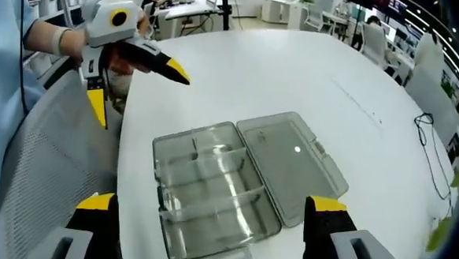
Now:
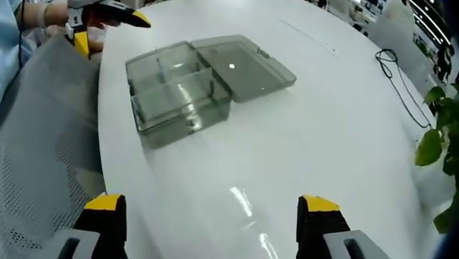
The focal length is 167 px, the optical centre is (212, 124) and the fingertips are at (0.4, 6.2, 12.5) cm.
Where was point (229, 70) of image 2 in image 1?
[278, 169]
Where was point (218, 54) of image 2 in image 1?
[267, 141]
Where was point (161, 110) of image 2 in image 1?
[193, 214]
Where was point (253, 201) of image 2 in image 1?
out of view
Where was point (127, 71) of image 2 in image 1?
[154, 150]
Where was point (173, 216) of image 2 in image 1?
out of view
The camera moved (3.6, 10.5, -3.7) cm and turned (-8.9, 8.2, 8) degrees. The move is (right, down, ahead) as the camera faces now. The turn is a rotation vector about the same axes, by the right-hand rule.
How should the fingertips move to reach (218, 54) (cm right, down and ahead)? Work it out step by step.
Match in image 1: (267, 141)
Lens distortion: too large to triangulate
Depth ≈ 27.2 cm
Right of the camera ≈ 1.1 cm
Down from the camera ≈ -12.1 cm
Offset = (right, down, depth) - fingertips = (1.1, -12.1, 27.2) - (0.4, 6.2, 12.5) = (0.7, -18.3, 14.7) cm
Is that point where the fingertips would close? no
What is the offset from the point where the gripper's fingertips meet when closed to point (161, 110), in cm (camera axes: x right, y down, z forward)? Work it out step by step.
Match in image 1: (193, 214)
Lens distortion: too large to triangulate
Depth ≈ 22.6 cm
Right of the camera ≈ -7.1 cm
Down from the camera ≈ -1.8 cm
Offset = (right, down, depth) - fingertips = (-7.1, -1.8, 22.6) - (0.4, 6.2, 12.5) = (-7.5, -8.0, 10.1) cm
Is that point where the fingertips would close? no
